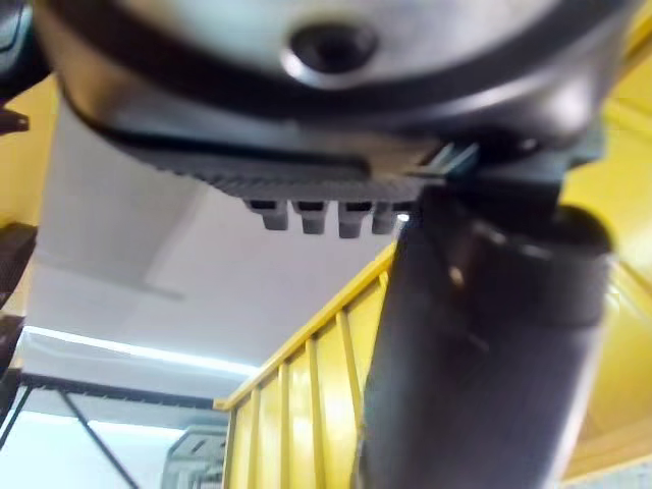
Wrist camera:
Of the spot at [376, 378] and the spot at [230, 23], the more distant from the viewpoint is the spot at [376, 378].
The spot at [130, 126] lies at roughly 1.6 in from the camera.
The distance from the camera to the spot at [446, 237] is 1.9 in.
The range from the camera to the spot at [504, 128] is 1.6 in.
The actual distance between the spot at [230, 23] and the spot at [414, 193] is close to 1.6 in.
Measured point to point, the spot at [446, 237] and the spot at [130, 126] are 1.9 in apart.
